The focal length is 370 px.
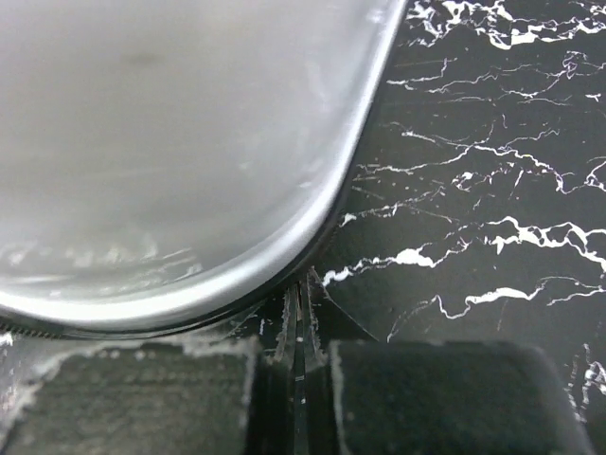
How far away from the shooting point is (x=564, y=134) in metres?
0.316

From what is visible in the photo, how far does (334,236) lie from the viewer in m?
0.256

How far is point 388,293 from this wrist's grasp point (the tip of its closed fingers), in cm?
11.8

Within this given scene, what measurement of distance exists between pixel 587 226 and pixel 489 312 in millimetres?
119

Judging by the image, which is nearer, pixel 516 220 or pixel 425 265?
pixel 425 265

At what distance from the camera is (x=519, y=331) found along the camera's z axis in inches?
10.05

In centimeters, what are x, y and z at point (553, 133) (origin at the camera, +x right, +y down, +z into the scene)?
(21.2, -8.4, 31.4)

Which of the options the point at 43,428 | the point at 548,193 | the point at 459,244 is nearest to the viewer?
the point at 43,428

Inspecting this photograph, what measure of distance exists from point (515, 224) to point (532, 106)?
0.117 meters

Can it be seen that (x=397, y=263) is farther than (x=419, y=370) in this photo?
Yes

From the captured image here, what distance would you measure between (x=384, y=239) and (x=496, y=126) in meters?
0.147

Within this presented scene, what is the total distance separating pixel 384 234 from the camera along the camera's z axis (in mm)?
263

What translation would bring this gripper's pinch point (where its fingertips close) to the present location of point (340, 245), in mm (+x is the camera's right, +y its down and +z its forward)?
(25, -10, 106)

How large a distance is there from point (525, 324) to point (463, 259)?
0.062 metres

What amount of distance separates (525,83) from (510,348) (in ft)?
1.214

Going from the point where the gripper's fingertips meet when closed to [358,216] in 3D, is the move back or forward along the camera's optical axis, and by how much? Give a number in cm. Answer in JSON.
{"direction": "forward", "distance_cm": 11.4}

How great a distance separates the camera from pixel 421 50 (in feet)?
1.051

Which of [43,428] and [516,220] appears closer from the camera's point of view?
[43,428]

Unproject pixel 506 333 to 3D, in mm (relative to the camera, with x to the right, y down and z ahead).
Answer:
(137, 70, 253)

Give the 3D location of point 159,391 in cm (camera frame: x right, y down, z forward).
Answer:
(-1.3, 1.4, 3.3)

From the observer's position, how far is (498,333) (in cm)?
25.3

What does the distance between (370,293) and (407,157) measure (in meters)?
0.110

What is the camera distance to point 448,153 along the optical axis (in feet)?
0.958

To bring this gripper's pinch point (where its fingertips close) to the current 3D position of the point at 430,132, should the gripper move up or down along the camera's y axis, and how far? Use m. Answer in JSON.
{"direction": "up", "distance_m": 0.099}

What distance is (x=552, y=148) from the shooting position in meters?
0.309

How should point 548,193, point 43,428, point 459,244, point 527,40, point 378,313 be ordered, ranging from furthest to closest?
1. point 527,40
2. point 548,193
3. point 459,244
4. point 378,313
5. point 43,428

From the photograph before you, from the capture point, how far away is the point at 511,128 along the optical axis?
309 millimetres
